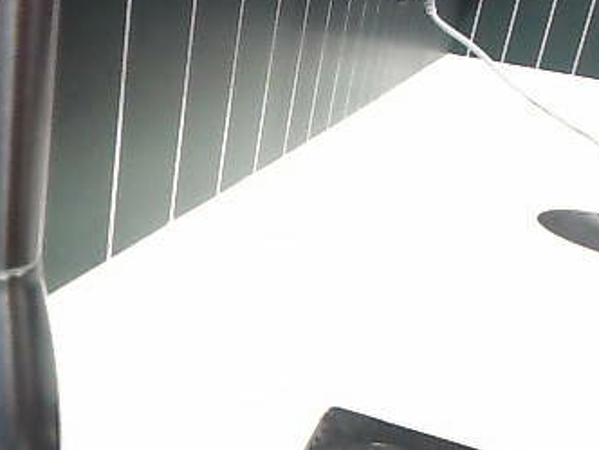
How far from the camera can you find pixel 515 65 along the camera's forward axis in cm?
187.8

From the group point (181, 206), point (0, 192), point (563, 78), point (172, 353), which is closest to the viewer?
point (0, 192)

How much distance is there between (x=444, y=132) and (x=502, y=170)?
0.195 metres

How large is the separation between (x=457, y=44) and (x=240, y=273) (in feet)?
4.689

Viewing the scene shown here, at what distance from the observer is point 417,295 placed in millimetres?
595

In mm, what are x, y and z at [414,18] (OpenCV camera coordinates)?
(162, -292, 1213)

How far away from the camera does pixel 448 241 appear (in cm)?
73.8

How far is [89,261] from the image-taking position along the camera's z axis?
384mm

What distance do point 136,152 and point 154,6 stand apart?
69 mm

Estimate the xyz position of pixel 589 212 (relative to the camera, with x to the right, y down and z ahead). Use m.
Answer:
(0.317, -0.012, 0.928)

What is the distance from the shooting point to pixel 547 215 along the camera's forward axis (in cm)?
88.1

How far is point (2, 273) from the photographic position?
15.6 cm

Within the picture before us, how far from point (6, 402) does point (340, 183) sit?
0.721 metres

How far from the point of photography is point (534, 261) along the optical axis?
2.385ft

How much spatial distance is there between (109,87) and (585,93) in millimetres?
1585

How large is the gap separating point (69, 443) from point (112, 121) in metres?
0.146

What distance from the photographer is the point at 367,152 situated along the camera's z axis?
102.5cm

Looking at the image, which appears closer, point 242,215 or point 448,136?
point 242,215

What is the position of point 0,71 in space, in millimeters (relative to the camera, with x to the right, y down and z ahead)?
(-53, -27, 145)

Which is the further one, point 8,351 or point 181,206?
point 181,206

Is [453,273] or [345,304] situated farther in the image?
[453,273]

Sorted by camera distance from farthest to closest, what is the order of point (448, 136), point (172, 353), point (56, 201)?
point (448, 136)
point (172, 353)
point (56, 201)

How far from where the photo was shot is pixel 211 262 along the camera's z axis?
52.2 cm
